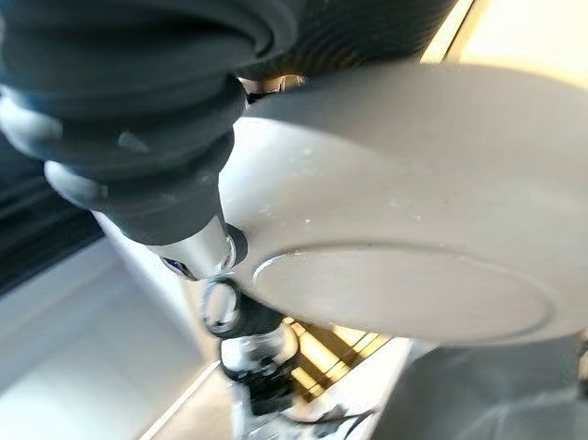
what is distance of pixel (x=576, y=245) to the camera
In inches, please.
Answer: ~3.8 inches.
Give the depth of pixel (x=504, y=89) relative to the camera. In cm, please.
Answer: ~7.3 centimeters.
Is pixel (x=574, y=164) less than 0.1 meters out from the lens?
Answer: Yes.
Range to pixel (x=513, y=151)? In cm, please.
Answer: ~7.3 centimeters.
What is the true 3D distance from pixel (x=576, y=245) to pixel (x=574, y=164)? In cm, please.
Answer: ~4.1 centimeters.
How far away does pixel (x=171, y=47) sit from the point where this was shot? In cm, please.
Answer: ~3.9 centimeters.
